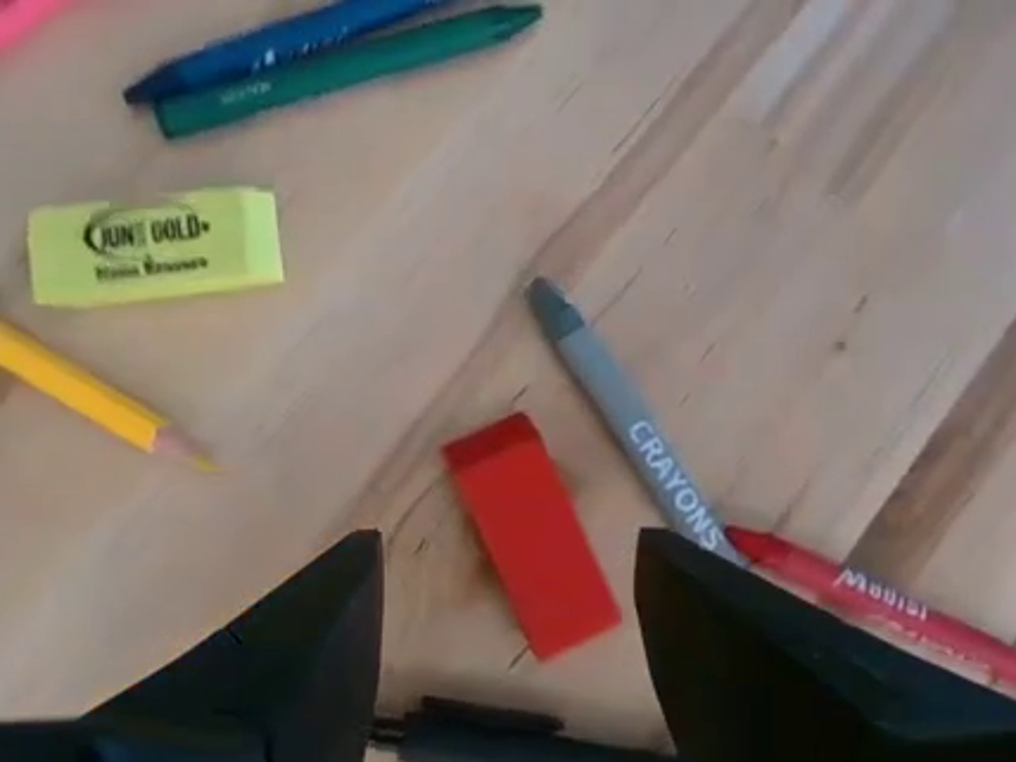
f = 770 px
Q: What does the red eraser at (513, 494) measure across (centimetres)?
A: Roughly 1.9 centimetres
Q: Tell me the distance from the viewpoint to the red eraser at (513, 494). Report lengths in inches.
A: Roughly 6.3 inches
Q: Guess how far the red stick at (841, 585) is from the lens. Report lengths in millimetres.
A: Roughly 173 millimetres
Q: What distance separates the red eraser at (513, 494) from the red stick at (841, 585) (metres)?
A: Roughly 0.079 metres
